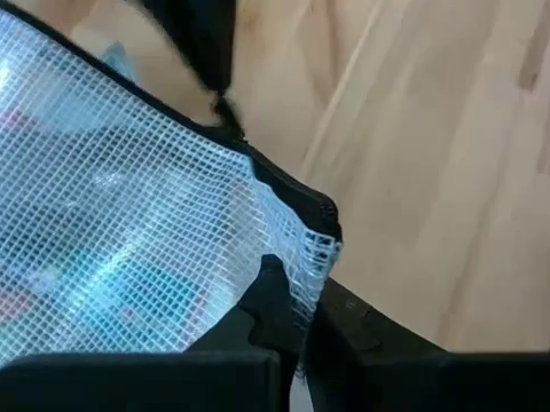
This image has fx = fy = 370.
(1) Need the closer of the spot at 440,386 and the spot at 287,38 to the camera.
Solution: It looks like the spot at 440,386 is nearer.
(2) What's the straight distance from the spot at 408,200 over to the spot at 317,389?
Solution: 19.8 cm or so.
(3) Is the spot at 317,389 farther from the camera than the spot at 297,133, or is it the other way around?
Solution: It would be the spot at 297,133.
